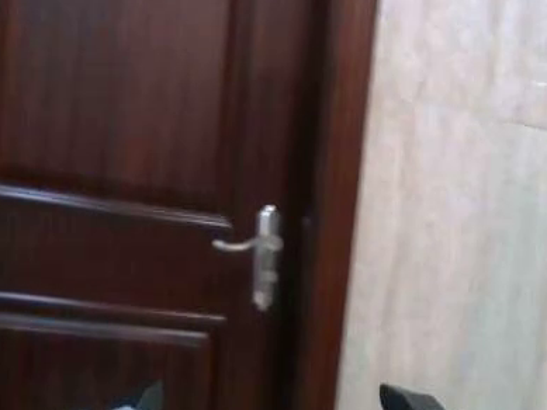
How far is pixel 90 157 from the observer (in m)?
0.762

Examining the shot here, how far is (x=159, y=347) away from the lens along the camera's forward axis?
0.794 m

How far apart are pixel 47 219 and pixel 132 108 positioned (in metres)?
0.201

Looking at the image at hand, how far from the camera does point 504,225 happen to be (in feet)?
2.761

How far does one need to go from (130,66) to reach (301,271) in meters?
0.393

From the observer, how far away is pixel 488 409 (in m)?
0.831

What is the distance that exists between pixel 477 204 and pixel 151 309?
1.951 feet

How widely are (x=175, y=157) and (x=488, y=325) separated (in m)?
0.608

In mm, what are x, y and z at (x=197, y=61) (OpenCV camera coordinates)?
(-132, -188, 801)

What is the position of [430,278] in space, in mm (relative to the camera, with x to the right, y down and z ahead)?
(276, 98, 811)

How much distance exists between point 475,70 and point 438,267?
26.5 centimetres

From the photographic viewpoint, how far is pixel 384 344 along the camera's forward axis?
0.794 metres

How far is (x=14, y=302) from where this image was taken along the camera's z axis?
73.6 cm

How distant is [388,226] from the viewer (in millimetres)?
791

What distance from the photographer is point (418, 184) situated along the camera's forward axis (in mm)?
802

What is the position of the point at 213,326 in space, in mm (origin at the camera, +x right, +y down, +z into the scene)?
(-109, 165, 815)

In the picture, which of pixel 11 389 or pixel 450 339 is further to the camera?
pixel 450 339

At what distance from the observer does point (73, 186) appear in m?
0.757

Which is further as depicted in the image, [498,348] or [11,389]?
[498,348]

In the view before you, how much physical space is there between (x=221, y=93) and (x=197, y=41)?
7.8 cm

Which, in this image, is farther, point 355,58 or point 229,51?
point 229,51
